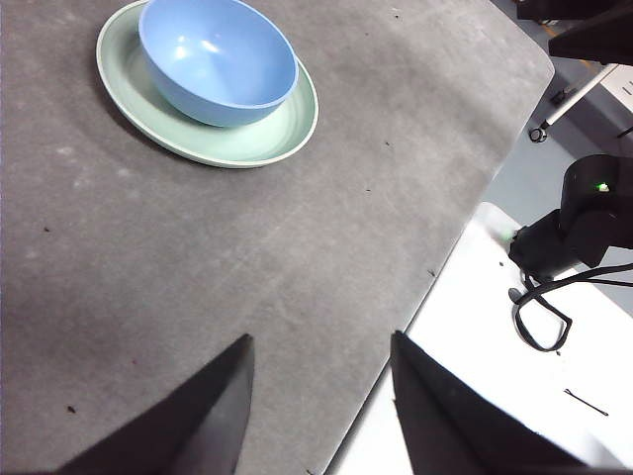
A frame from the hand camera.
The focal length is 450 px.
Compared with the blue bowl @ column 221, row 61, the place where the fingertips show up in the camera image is lower.
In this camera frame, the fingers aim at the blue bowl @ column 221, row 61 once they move up.
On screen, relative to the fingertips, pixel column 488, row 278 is higher.
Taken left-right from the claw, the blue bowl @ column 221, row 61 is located 0.102 m left.
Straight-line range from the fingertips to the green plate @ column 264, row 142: 0.333 m.
